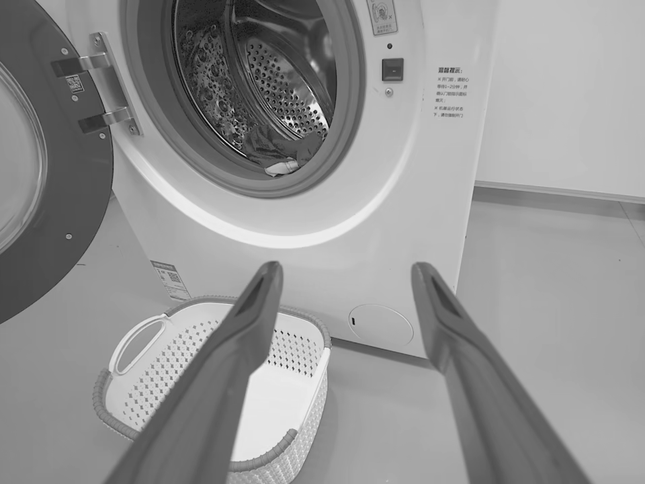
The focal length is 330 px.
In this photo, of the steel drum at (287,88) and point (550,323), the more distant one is the steel drum at (287,88).
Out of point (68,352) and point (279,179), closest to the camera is point (279,179).
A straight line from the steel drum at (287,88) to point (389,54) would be 462mm long.
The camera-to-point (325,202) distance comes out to 433mm.
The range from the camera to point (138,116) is 462mm.
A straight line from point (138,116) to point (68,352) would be 484mm long.
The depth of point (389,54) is 308mm.
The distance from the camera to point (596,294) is 630mm.
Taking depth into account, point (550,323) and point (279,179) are 548mm apart.
